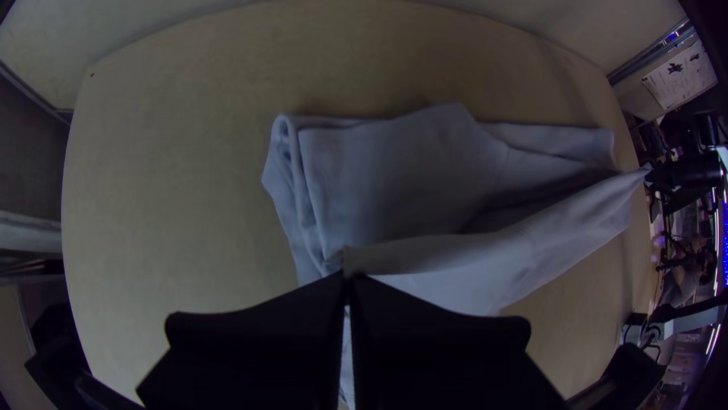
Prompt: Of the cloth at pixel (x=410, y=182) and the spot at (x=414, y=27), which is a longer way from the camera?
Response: The spot at (x=414, y=27) sits farther back.

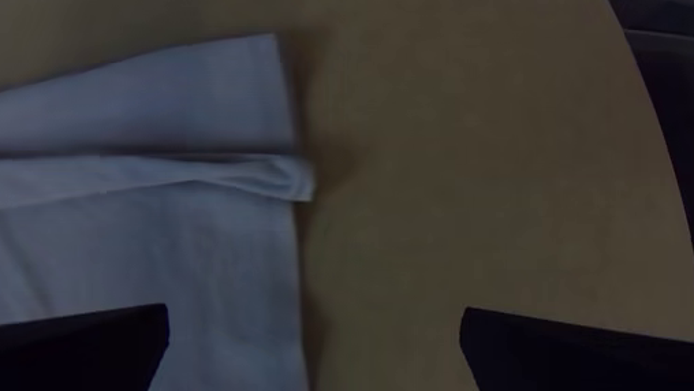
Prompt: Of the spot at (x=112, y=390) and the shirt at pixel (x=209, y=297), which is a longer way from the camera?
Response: The shirt at pixel (x=209, y=297) sits farther back.

